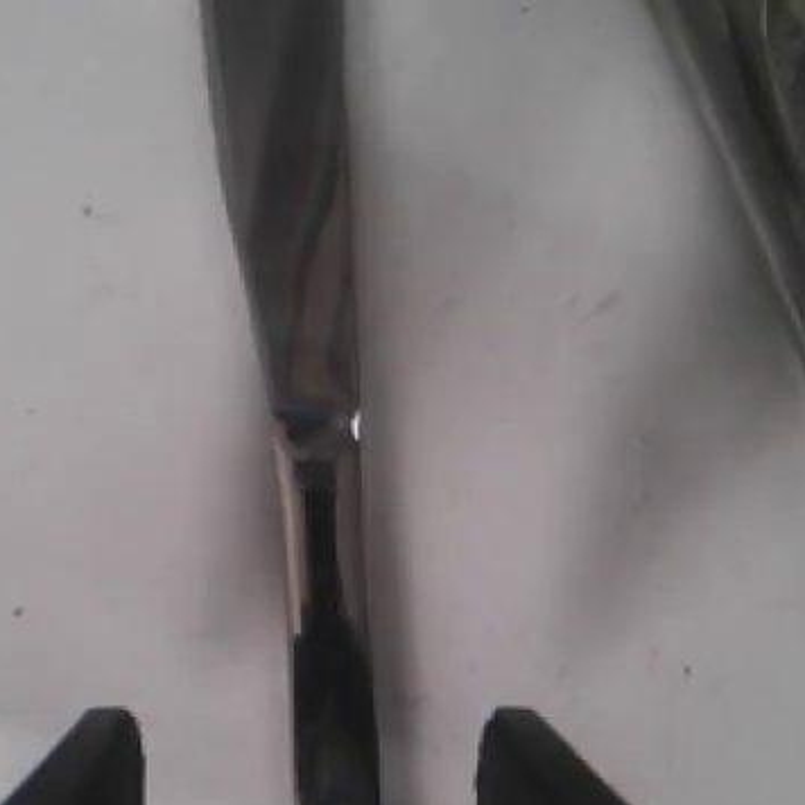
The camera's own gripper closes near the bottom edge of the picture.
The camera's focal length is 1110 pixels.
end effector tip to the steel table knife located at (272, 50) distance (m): 0.087
